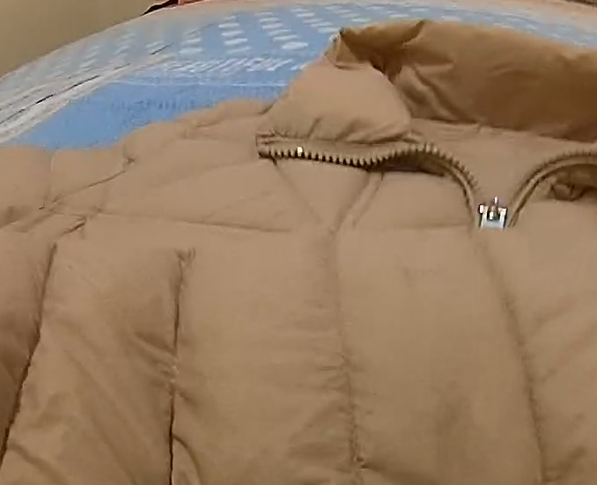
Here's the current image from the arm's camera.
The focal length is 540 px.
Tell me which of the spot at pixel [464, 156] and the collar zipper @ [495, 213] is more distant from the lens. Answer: spot at pixel [464, 156]
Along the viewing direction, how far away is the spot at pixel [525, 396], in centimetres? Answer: 12
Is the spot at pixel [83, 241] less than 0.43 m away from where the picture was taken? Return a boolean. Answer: true
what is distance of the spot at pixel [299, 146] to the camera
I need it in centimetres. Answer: 27
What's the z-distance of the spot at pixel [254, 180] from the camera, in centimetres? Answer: 25
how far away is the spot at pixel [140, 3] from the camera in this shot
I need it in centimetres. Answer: 207
